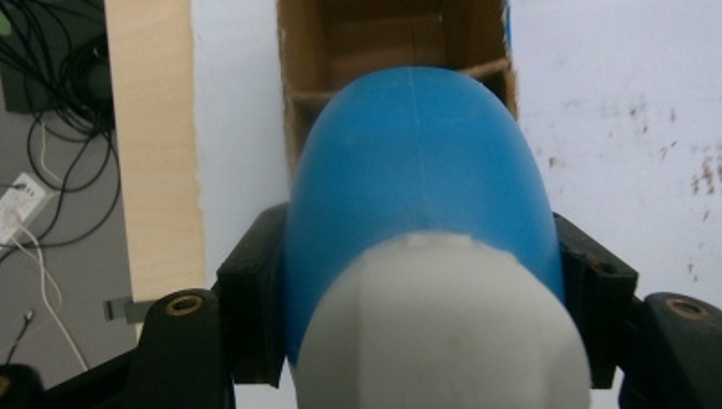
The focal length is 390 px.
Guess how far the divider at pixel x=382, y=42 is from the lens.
Approx. 331 mm
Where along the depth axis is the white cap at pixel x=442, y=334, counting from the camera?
Approx. 52 mm
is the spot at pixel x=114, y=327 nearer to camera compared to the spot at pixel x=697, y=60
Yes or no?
No
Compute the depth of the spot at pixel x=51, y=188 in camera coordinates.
Approx. 1079 mm
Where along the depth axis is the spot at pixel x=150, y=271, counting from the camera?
Approx. 376 mm
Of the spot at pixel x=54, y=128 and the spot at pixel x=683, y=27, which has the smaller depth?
The spot at pixel x=683, y=27
